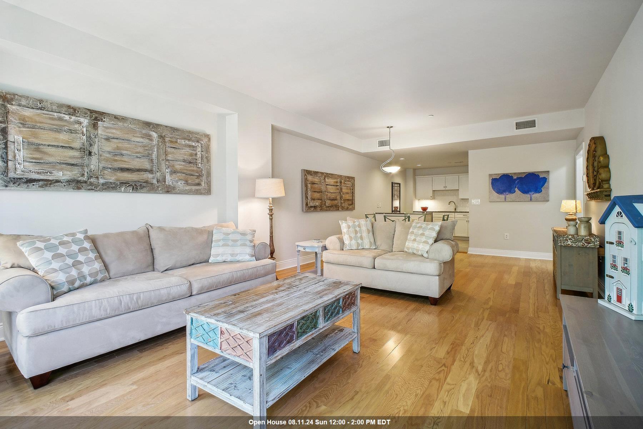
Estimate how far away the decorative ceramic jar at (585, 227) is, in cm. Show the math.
Edge pixels: (585, 216), (585, 236)
Physical size ≈ 20.6 cm
Apparent size = 236 − 216 = 20 px
Focal length ≈ 310 px
Depth = focal length × physical size ÷ apparent size = 310 × 20.6 ÷ 20 = 319.3 cm
